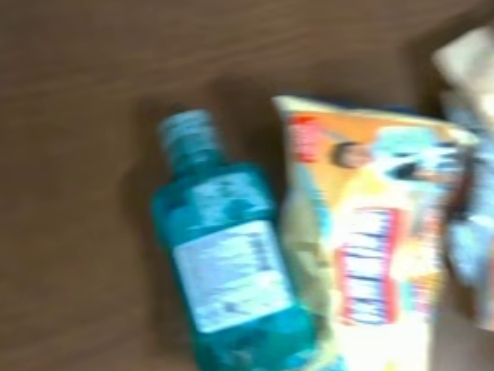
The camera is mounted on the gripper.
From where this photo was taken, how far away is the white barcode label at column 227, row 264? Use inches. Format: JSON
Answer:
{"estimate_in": 13.6}
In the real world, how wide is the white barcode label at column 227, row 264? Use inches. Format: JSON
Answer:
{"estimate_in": 2.4}
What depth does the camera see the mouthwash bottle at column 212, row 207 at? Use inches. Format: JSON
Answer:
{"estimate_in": 13.6}
